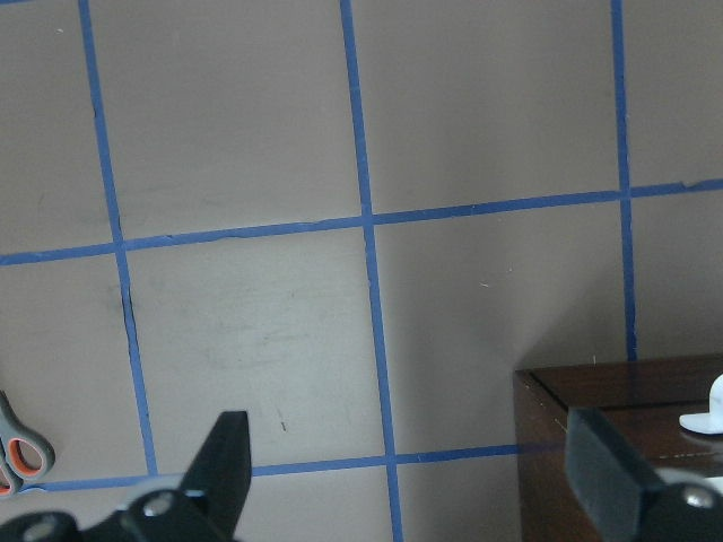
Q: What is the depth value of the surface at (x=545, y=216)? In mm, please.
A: 475 mm.
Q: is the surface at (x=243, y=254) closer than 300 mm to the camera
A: No.
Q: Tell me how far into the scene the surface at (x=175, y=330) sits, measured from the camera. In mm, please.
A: 497 mm.
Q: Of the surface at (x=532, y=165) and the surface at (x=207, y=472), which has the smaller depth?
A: The surface at (x=207, y=472).
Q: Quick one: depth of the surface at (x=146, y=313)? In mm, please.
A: 496 mm.
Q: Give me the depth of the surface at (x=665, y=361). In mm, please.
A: 484 mm.
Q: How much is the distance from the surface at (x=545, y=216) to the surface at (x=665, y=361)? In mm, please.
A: 177 mm.
